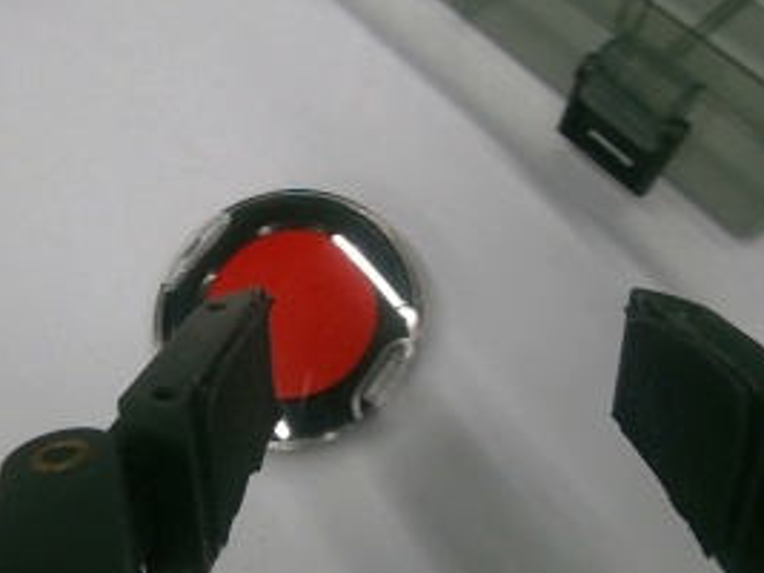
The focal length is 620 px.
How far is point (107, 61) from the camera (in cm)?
17.8
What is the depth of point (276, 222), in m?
0.147
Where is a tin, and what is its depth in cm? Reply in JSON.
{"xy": [296, 310], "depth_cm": 14.1}
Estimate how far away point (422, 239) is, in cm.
15.2
